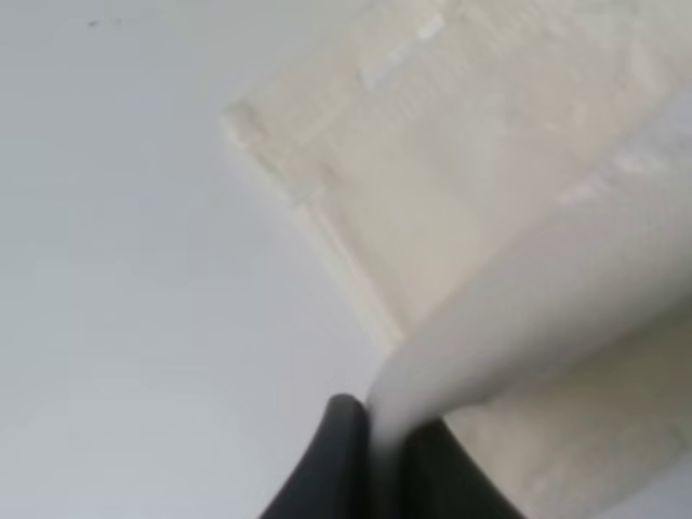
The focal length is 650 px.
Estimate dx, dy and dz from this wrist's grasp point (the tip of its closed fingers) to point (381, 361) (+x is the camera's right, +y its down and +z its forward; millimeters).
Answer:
(5, -3, 58)

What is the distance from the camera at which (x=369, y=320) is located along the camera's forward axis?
0.593 feet

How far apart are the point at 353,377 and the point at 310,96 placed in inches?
3.18

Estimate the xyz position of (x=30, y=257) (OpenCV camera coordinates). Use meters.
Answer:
(-0.100, -0.002, 0.205)

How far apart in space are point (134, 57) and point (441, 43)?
0.304 feet

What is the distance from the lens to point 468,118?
175mm

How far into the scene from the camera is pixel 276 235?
0.627ft

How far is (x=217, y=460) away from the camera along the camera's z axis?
0.639ft

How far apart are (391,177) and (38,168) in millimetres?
112

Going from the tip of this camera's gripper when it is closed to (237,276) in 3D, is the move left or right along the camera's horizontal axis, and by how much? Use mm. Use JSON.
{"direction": "left", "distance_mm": 38}

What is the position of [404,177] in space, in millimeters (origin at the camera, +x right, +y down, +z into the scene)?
(14, -23, 177)

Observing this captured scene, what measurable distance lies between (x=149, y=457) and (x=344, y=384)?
0.206 ft

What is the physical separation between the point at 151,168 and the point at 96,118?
0.02 meters

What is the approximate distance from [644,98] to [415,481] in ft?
0.40

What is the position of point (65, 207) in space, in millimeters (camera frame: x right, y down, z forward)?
(-88, -17, 204)

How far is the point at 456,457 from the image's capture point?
95 mm

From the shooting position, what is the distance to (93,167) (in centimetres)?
20.2

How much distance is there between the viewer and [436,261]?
0.17m

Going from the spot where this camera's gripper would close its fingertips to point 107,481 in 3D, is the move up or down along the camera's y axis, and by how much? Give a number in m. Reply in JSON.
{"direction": "down", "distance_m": 0.035}

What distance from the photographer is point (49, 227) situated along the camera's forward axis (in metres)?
0.20

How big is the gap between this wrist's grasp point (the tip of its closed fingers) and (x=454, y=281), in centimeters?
6.1

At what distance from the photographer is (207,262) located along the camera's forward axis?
0.647 feet
